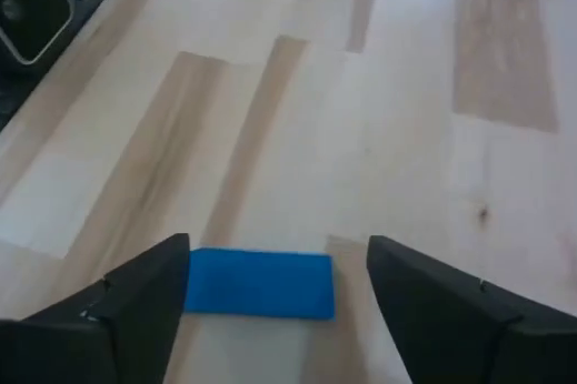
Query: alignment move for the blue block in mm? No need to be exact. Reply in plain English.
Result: 1 mm left and 15 mm down to line up with the blue block.
